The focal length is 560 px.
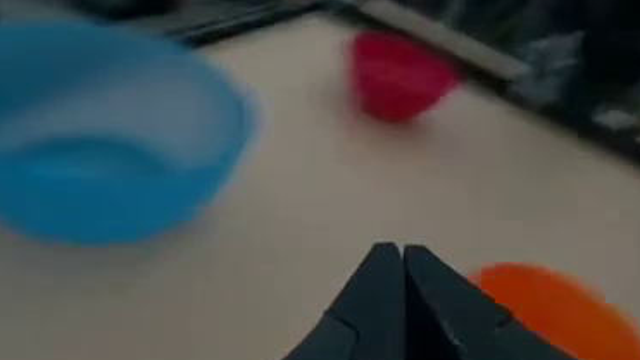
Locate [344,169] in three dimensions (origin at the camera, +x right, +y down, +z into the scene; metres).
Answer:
(0.021, -0.009, 0.472)

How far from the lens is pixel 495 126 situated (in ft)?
2.130

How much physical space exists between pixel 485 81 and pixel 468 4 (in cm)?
276.3

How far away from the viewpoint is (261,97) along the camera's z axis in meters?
0.538

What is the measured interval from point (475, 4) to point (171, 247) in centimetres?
326.3

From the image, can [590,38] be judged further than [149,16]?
No

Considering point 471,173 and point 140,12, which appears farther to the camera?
point 140,12

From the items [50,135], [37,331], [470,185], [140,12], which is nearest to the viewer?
[37,331]

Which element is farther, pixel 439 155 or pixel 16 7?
pixel 16 7

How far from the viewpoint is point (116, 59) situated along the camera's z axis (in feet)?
1.294

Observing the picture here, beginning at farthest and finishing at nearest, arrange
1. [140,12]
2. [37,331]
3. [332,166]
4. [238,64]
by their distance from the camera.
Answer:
[140,12]
[238,64]
[332,166]
[37,331]

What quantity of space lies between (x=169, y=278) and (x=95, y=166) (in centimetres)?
11.0

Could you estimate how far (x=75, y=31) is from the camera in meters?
0.374

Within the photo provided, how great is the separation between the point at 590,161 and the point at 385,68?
10.84 inches

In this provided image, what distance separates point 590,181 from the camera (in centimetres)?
60.0

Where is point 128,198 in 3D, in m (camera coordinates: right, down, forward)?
(-0.097, 0.010, 0.293)

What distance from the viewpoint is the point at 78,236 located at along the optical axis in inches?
12.18

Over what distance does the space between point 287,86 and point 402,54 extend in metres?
0.139

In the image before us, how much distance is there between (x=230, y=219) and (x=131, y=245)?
0.221 ft

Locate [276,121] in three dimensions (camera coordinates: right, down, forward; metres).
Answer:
(-0.038, -0.053, 0.507)

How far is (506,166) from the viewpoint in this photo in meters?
0.567

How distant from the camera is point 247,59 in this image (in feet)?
1.973

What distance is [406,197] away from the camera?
0.463 meters
